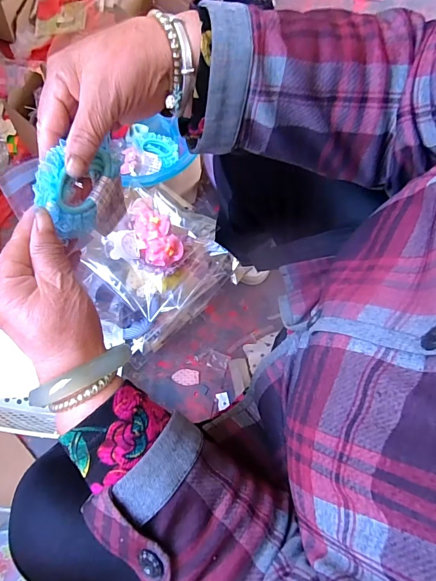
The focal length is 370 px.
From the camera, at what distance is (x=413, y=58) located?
0.298 meters

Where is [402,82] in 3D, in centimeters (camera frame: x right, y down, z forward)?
(12.7, -14.9, 30.2)

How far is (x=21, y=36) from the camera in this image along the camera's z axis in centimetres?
82.3

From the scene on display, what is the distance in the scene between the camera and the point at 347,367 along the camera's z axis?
228mm

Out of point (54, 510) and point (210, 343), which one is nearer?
point (54, 510)

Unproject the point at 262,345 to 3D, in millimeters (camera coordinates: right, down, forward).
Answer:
(51, 79, 510)

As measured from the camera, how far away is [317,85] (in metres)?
0.290

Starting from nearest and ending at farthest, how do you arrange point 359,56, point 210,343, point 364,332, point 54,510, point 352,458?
point 352,458
point 364,332
point 54,510
point 359,56
point 210,343

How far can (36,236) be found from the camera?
230 millimetres

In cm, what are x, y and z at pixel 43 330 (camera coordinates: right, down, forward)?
(-10.7, 2.5, 20.6)

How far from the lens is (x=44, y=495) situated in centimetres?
26.2

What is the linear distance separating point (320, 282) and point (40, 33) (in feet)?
3.170

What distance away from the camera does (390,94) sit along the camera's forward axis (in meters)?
0.303

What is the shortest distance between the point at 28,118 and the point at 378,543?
788mm

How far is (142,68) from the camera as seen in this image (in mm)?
241

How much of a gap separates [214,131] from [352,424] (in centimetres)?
22.6

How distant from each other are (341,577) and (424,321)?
0.448 ft

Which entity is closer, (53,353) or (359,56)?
(53,353)

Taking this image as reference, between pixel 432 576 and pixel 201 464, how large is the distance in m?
0.129

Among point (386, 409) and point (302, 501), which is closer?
point (386, 409)

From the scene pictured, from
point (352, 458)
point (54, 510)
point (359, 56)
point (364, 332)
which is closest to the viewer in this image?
point (352, 458)

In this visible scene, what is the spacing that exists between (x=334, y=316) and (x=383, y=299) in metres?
0.029

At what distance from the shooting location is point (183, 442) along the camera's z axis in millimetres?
243
